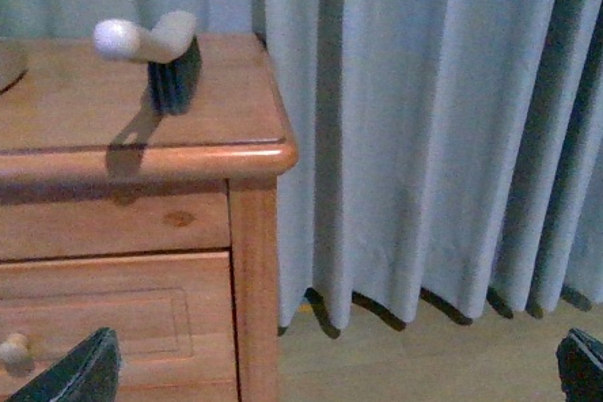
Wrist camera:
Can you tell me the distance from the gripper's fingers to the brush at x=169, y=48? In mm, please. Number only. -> 381
